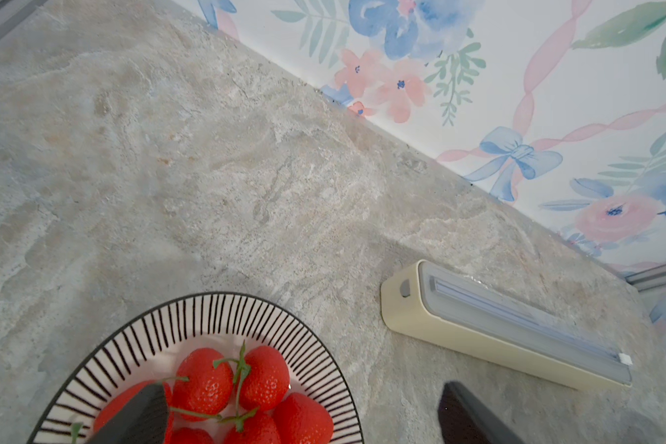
[request] Tell me how much farther the gripper must advance to line up with the strawberry plate seen at 207,311.
[reply] 11.4 centimetres
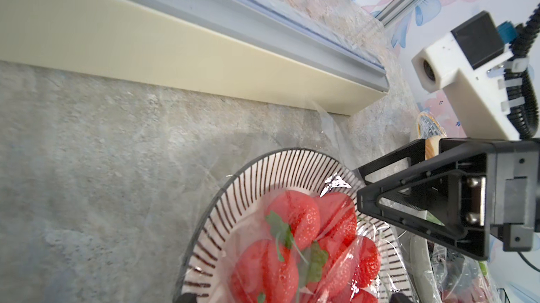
[request] Tell me how much farther the gripper must advance to line up with the strawberries seen at 283,263.
[reply] 3.4 centimetres
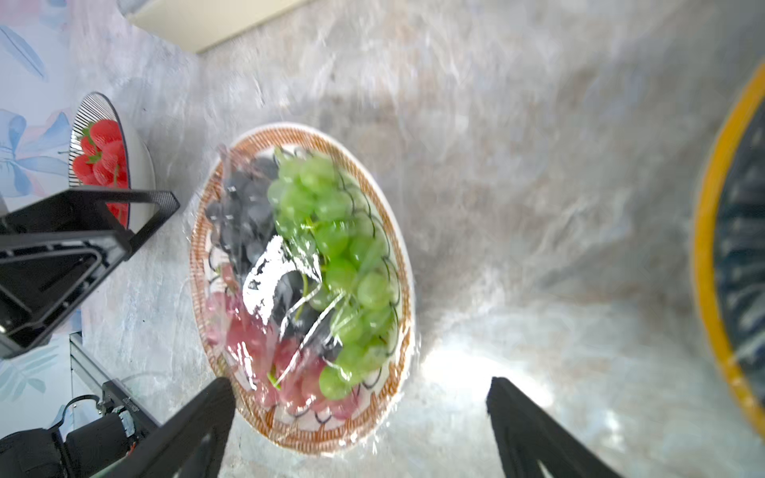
[request] Tell me how much farther the gripper must advance to line up with the plastic wrap seen at 269,273.
[reply] 7.8 centimetres
